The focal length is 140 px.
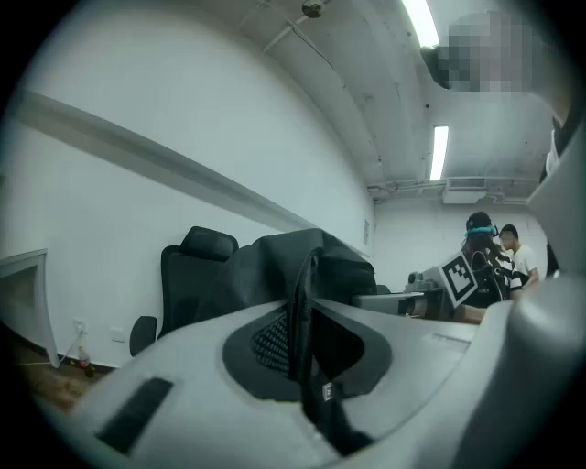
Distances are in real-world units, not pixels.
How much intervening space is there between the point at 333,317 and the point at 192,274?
89.2cm

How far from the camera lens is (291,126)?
45.68 inches

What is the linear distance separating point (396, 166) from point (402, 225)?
1631 mm

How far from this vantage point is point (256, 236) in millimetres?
1111

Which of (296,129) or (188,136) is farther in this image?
(296,129)

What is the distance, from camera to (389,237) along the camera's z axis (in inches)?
127.28

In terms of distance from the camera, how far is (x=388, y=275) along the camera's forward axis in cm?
301.3

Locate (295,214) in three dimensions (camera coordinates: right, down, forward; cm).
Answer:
(0.6, -16.6, 123.3)

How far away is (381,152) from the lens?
208.2cm

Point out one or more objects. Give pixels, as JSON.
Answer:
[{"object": "narrow dark strap", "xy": [299, 284]}]

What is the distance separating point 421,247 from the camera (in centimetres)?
270.7

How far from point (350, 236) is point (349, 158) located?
4.768ft

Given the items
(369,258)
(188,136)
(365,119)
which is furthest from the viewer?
(369,258)

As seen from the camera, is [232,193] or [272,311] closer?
[272,311]

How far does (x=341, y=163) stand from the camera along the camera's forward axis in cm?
196.2

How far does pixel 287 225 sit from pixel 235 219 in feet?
1.778

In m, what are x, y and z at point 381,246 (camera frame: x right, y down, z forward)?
(2.293, 0.363, 3.300)

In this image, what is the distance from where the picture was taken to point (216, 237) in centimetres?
81.6
